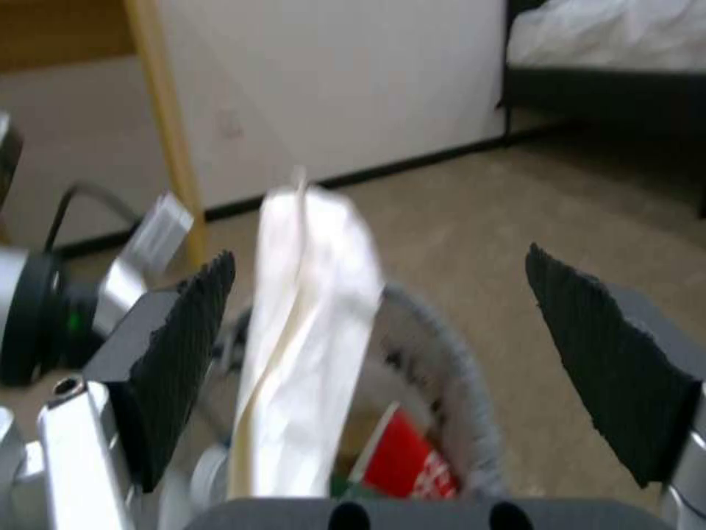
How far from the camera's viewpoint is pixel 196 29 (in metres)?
1.461

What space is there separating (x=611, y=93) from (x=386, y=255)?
1.021m

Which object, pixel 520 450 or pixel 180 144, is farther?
pixel 180 144

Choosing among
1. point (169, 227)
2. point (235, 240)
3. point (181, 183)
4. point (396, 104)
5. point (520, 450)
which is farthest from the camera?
point (396, 104)

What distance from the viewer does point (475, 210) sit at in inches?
56.86

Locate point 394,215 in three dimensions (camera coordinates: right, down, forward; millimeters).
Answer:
(166, -147, 1499)

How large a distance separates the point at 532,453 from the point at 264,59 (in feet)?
4.903

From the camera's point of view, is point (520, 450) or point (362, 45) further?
point (362, 45)

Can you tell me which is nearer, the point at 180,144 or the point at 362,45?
the point at 180,144

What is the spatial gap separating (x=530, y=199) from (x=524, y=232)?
27.1cm

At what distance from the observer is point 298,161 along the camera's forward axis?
5.641ft

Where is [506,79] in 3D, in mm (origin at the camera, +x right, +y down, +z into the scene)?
(816, -737, 1929)

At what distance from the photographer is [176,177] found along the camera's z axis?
46.03 inches

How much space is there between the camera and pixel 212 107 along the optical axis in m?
1.552

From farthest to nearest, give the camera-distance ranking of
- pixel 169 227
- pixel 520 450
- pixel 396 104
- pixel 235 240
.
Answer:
pixel 396 104 → pixel 235 240 → pixel 520 450 → pixel 169 227

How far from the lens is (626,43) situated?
1288 mm

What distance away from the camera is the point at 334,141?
1.751 metres

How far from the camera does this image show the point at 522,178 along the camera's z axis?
1648 mm

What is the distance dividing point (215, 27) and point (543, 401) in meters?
1.542

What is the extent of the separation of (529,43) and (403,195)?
83.5 cm

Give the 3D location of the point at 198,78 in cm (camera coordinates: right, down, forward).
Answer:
(-66.2, -58.2, 150.8)

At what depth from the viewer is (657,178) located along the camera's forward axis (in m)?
1.456

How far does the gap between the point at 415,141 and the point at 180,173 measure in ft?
3.784
